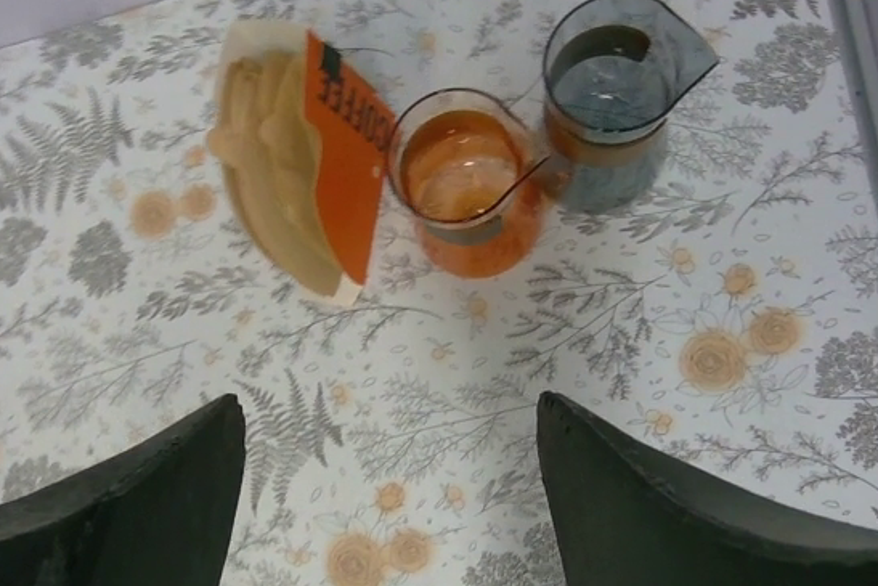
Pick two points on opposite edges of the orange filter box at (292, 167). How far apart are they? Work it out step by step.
Real size ≈ 14.5 cm
Endpoints: (276, 263), (316, 37)
Size in pixels = √((316 - 276)² + (263 - 37)²) = 230 px
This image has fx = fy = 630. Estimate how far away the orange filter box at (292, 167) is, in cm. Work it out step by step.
Distance from the camera = focal length · real size / size in pixels = 630 · 14.5 / 230 = 39.7 cm
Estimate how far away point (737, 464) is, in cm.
39.7
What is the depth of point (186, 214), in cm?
49.7
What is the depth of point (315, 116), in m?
0.363
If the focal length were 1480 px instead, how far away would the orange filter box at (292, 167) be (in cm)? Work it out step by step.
Distance from the camera = focal length · real size / size in pixels = 1480 · 14.5 / 230 = 93.3 cm
